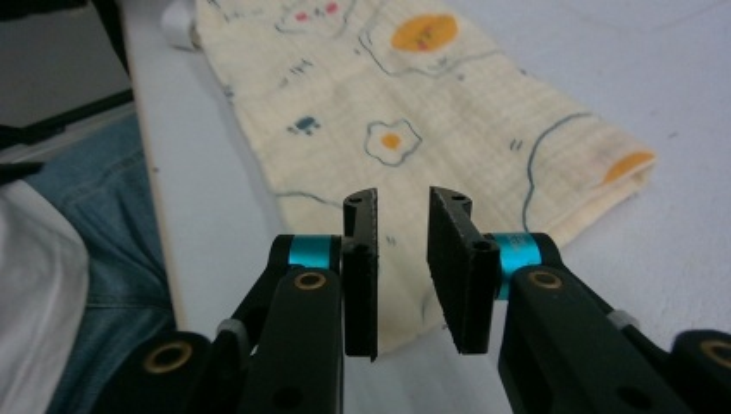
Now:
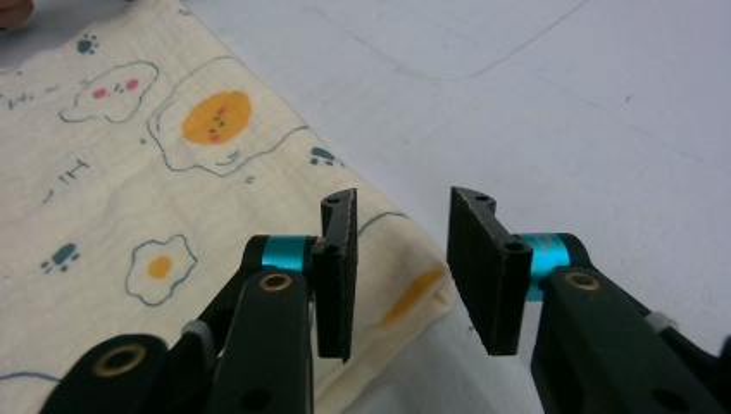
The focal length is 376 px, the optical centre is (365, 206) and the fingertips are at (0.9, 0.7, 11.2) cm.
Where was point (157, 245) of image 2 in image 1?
[385, 126]
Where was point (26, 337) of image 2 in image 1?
[292, 172]
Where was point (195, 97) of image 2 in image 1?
[399, 18]
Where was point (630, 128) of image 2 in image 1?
out of view
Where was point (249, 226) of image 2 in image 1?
[463, 114]
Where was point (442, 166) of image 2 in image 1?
[634, 92]
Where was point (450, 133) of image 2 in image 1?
[640, 70]
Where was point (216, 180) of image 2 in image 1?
[429, 80]
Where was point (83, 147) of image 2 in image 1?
[303, 51]
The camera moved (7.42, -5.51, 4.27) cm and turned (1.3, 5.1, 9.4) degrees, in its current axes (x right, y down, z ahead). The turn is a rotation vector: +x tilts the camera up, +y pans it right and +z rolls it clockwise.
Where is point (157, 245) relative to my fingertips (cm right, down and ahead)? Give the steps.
Match in image 1: (385, 126)
Lens distortion: small
With the camera's turn undone = (385, 126) rotated by (-1.3, -5.1, -9.4) degrees = (339, 135)
Disparity in x = 339 − 157 = 182 px
Pixels from centre = 339 − 365 = -26 px
Depth = (focal length × move right − pixels from centre × move ahead) ÷ disparity = (376 × 7.42 − (-26) × 4.27) ÷ 182 = (2789.92 − (-111.02)) ÷ 182 = 2900.94 ÷ 182 = 15.9 cm
Right of the camera = (x − centre x) × depth ÷ focal length = (157 − 365) × 15.9 ÷ 376 = -8.8 cm
Down from the camera = (y − centre y) × depth ÷ focal length = (245 − 206) × 15.9 ÷ 376 = 1.6 cm
From the fingertips = (right, down, depth) − fingertips = (-8.8, 1.6, 15.9) − (0.9, 0.7, 11.2) = (-9.7, 0.9, 4.7) cm
Between the fingers? no
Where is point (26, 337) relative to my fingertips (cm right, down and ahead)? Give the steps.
Match in image 1: (292, 172)
Lens distortion: small
With the camera's turn undone = (292, 172) rotated by (-1.3, -5.1, -9.4) degrees = (253, 195)
Disparity in x = 253 − 26 = 227 px
Pixels from centre = 253 − 365 = -112 px
Depth = (focal length × move right − pixels from centre × move ahead) ÷ disparity = (376 × 7.42 − (-112) × 4.27) ÷ 227 = (2789.92 − (-478.24)) ÷ 227 = 3268.16 ÷ 227 = 14.4 cm
Right of the camera = (x − centre x) × depth ÷ focal length = (26 − 365) × 14.4 ÷ 376 = -13.0 cm
Down from the camera = (y − centre y) × depth ÷ focal length = (337 − 206) × 14.4 ÷ 376 = 5.0 cm
From the fingertips = (right, down, depth) − fingertips = (-13.0, 5.0, 14.4) − (0.9, 0.7, 11.2) = (-13.9, 4.3, 3.2) cm
Between the fingers? no
